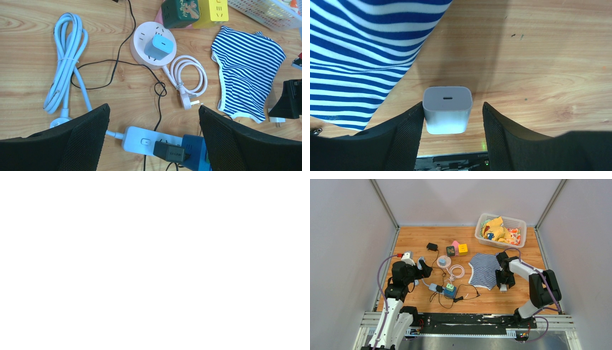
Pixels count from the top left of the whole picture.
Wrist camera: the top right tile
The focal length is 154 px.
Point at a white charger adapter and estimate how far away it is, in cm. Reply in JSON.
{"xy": [446, 110], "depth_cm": 11.7}
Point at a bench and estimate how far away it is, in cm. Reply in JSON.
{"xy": [541, 53], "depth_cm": 12.4}
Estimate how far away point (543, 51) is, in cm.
12.3
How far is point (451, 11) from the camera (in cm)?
9.4
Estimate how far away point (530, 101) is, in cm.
17.2
